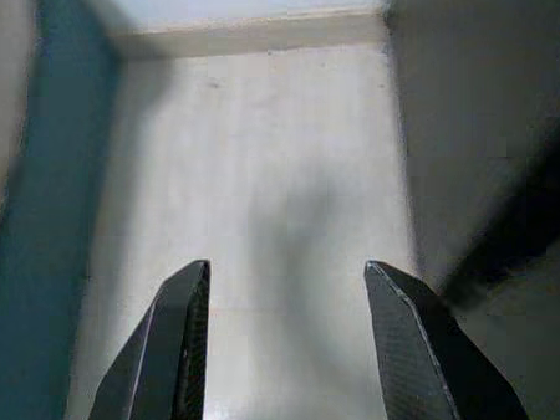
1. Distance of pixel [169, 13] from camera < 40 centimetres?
No
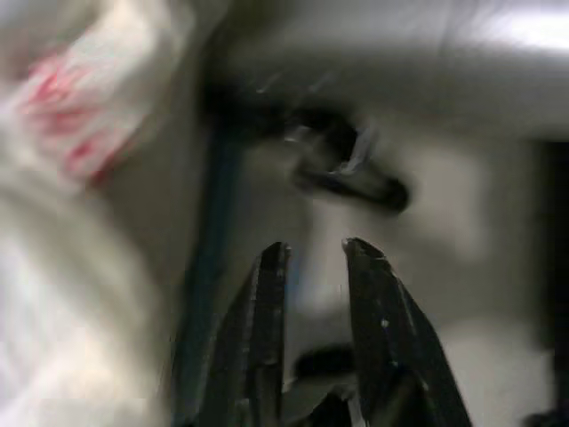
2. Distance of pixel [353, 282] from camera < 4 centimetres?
No
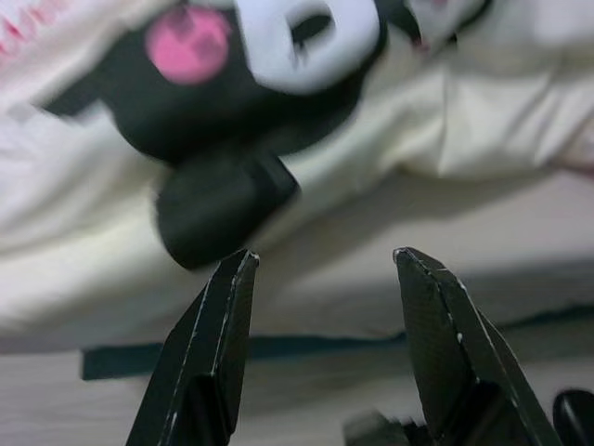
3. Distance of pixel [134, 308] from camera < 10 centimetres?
No
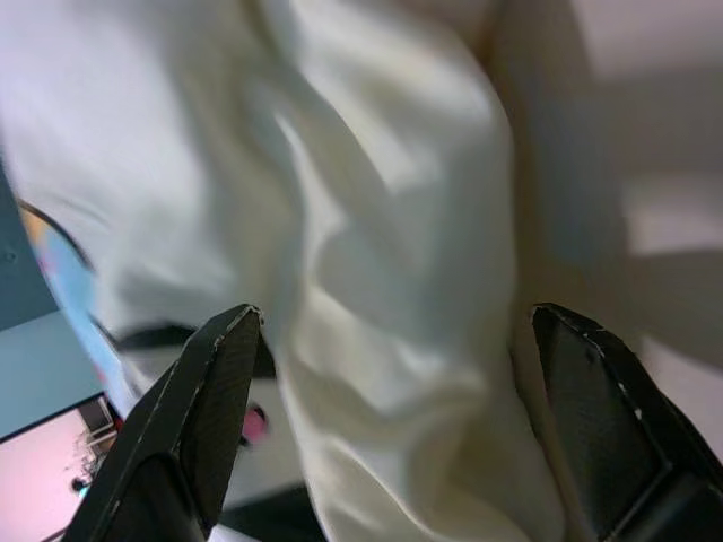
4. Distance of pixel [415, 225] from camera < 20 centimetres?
Yes
